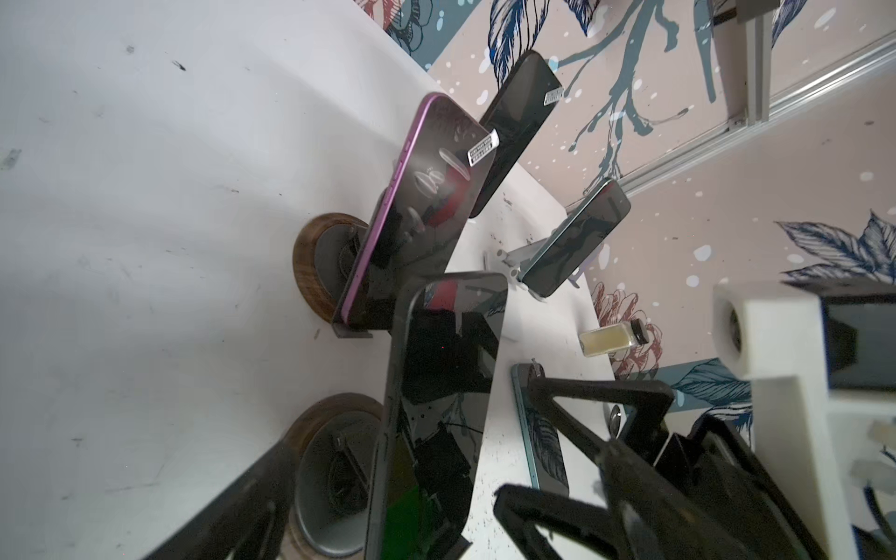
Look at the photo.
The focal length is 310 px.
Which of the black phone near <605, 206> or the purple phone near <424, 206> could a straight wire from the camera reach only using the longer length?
The black phone.

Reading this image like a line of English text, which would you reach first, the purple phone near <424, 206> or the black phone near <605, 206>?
The purple phone.

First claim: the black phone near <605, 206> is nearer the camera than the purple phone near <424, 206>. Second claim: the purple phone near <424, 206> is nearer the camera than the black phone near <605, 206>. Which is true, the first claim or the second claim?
The second claim.

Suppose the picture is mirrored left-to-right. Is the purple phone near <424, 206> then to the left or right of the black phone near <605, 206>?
Right.

